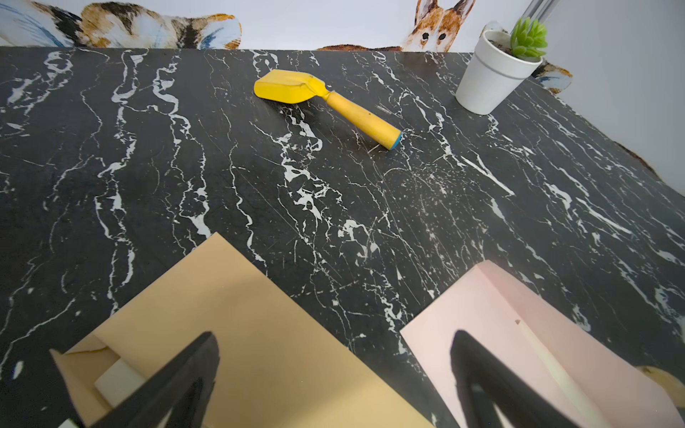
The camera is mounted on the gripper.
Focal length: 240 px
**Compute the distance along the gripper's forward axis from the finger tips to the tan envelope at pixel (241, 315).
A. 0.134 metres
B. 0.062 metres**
B.

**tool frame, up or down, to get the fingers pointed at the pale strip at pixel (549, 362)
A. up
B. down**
B.

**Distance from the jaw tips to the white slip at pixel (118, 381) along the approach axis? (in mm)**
22 millimetres

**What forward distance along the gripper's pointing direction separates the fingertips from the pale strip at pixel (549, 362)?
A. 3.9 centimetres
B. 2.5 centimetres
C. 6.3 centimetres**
C.

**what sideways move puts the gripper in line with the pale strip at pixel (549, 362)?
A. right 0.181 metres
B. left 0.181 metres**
A.

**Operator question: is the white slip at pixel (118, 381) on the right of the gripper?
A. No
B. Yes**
A.

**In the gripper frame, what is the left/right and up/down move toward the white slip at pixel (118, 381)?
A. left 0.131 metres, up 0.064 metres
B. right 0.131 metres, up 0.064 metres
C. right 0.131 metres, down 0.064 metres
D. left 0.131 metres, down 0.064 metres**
D.

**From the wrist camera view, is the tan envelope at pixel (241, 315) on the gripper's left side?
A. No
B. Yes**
B.

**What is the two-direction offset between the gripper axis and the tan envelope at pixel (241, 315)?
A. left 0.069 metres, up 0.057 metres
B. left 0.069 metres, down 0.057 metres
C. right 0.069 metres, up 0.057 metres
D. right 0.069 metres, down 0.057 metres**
B.

